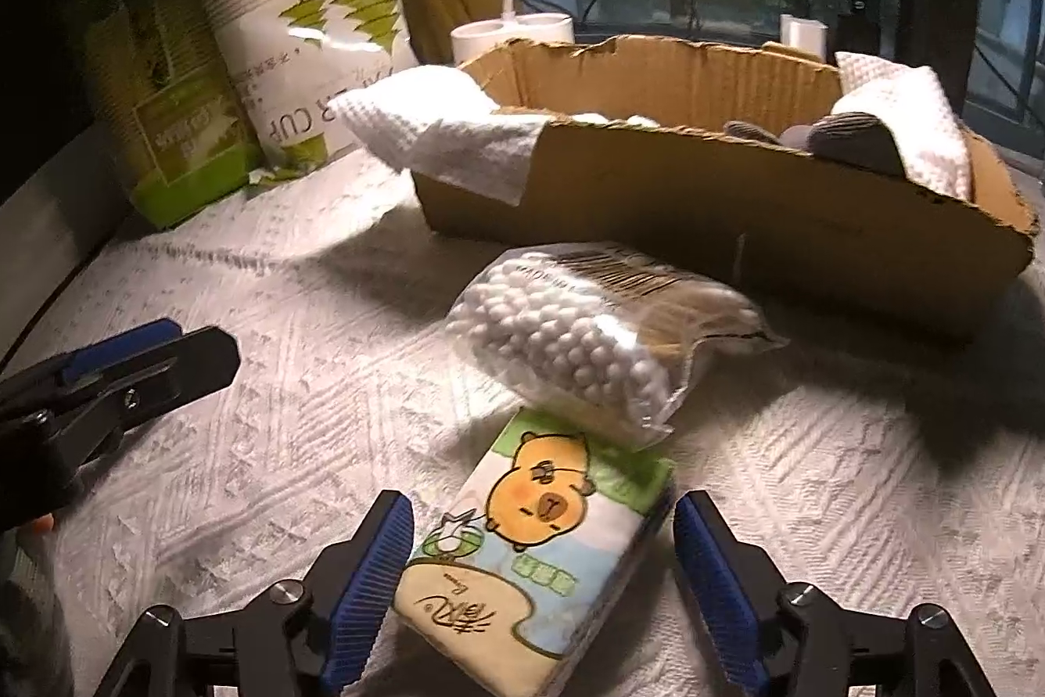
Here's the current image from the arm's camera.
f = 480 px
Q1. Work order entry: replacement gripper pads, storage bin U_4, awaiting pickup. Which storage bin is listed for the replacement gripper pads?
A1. The replacement gripper pads are listed in storage bin U_4.

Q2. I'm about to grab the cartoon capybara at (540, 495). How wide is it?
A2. 2.1cm

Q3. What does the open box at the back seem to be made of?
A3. It seems to be made of brown corrugated cardboard.

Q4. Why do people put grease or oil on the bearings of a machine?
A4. Grease or oil reduces friction and wear between the moving parts.

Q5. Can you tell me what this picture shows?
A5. A gripper with blue-padded jaws is positioned around a small packet with a cartoon animal on it, with a clear bag of cotton swabs and an open cardboard box behind it on a white textured cloth.

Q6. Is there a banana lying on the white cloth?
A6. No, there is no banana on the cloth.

